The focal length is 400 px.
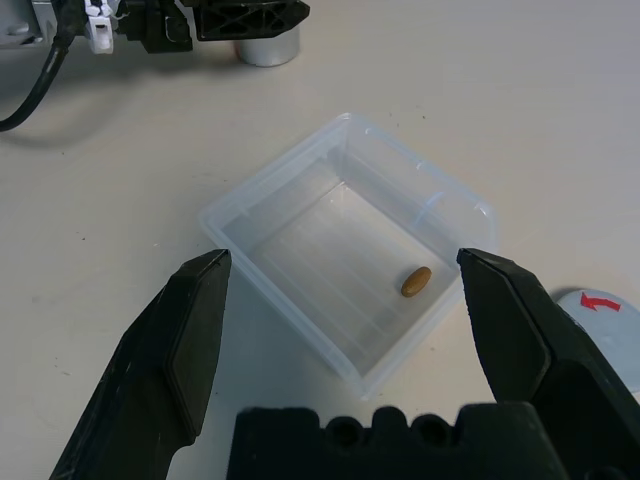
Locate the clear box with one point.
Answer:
[346, 250]

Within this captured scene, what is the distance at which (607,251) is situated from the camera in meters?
0.227

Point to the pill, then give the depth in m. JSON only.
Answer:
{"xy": [416, 281], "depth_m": 0.212}

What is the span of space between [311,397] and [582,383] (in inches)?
5.28

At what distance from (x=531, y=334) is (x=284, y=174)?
0.548 feet

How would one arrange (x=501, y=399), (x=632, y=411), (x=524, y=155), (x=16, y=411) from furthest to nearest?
(x=524, y=155), (x=16, y=411), (x=501, y=399), (x=632, y=411)

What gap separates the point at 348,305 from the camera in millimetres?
211

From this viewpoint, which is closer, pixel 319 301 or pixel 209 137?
pixel 319 301

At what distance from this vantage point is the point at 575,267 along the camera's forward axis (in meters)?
0.222

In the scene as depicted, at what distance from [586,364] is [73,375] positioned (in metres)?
0.212

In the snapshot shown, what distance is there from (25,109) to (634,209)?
1.333ft

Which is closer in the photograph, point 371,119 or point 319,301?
point 319,301

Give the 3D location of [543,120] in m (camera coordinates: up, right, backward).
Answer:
(0.088, 0.170, -0.287)

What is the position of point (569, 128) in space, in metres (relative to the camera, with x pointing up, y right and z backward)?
(0.081, 0.186, -0.282)

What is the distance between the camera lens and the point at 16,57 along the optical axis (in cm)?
33.0

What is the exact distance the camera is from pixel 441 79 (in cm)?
31.4

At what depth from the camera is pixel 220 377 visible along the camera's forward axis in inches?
7.58

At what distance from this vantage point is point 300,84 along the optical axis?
0.312 meters

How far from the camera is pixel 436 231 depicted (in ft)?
0.737
